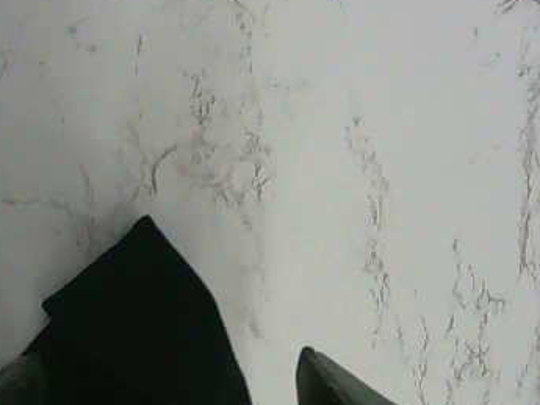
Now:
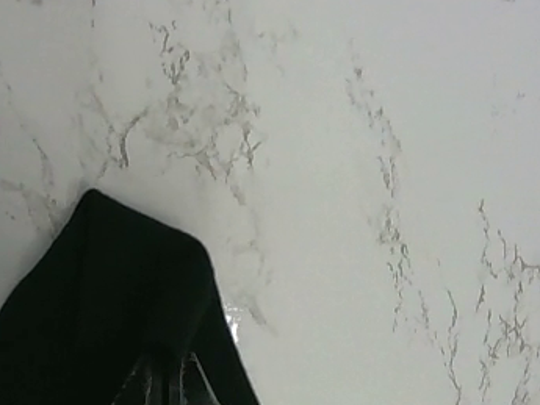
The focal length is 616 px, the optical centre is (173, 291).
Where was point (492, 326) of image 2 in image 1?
[458, 351]
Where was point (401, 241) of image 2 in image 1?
[383, 271]
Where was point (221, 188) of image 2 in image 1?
[233, 216]
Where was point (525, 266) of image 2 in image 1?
[490, 299]
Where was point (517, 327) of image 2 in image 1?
[481, 354]
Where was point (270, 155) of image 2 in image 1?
[276, 189]
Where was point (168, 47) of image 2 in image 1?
[197, 92]
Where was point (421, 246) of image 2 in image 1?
[401, 276]
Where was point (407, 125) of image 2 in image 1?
[395, 169]
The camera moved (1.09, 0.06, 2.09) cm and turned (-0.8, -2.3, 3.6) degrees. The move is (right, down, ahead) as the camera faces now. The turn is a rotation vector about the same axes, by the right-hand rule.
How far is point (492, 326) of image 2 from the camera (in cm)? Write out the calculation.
Match in image 1: (458, 351)
Lens distortion: small
Corrected for the turn = (458, 351) rotated by (0.8, 2.3, -3.6) degrees = (491, 324)
Disparity in y = 324 - 326 = -2 px, too small to triangulate
Depth ≈ 23.0 cm
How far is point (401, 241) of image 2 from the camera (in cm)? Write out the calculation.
Match in image 1: (383, 271)
Lens distortion: small
Corrected for the turn = (383, 271) rotated by (0.8, 2.3, -3.6) degrees = (409, 248)
Disparity in x = 409 - 401 = 8 px, too small to triangulate
Depth ≈ 19.5 cm
